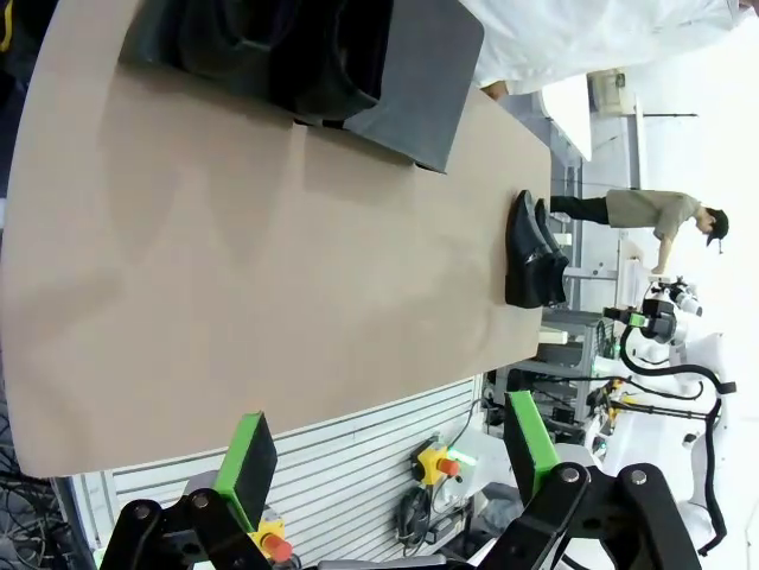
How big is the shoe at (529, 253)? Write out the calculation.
Actual size ≈ 27.0 cm
Edge pixels: (529, 192), (529, 308)
Size in pixels = 308 − 192 = 116 px
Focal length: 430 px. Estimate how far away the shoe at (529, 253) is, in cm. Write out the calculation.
Distance = focal length × actual size / size in pixels = 430 × 27.0 / 116 = 100.1 cm
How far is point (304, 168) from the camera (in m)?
0.502
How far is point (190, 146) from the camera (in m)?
0.389
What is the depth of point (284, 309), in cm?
50.3
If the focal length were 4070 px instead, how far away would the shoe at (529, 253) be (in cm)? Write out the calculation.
Distance = focal length × actual size / size in pixels = 4070 × 27.0 / 116 = 947.3 cm
